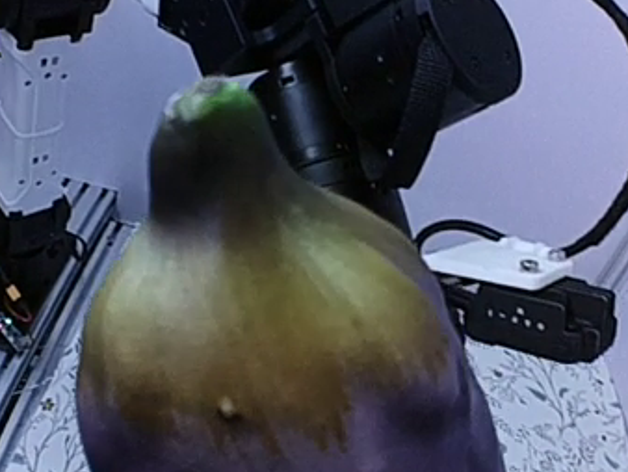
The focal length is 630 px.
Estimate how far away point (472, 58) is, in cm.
22.4
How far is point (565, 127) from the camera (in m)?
0.76
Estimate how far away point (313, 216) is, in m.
0.07
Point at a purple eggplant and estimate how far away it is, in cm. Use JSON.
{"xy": [290, 446], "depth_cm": 6.2}
